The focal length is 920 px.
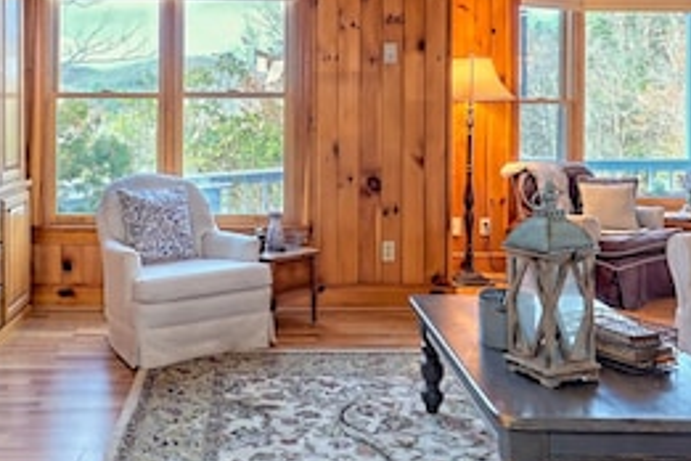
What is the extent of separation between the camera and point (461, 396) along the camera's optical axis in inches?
149

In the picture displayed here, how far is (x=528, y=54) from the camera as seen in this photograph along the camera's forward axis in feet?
22.1

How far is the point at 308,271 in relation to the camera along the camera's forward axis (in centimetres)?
564

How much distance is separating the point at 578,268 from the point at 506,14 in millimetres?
4405

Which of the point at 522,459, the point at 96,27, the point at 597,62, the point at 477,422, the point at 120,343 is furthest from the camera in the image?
the point at 597,62

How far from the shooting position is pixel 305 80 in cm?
556

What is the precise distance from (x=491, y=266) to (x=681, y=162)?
65.5 inches

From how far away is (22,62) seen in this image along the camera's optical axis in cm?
524

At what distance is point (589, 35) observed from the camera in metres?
6.81

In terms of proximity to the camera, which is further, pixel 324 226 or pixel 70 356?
pixel 324 226

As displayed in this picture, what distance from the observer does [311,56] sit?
5.54 metres

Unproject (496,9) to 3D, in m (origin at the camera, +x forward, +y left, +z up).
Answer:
(6.55, -1.04, 1.56)

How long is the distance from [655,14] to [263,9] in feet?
9.84

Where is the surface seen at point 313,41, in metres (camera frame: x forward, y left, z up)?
(5.53, 0.20, 1.14)

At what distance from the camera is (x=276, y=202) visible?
18.8 ft

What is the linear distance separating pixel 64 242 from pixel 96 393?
77.6 inches

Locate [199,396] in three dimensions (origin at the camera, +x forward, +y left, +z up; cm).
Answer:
(373, 60, -67)

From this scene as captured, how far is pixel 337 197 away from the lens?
5621 millimetres

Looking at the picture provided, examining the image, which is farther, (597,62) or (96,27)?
(597,62)

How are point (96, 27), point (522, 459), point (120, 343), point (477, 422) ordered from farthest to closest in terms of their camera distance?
point (96, 27), point (120, 343), point (477, 422), point (522, 459)

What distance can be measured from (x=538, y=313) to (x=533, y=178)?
137 inches

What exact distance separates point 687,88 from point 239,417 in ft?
15.9

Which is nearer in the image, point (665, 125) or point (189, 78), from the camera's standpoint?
point (189, 78)
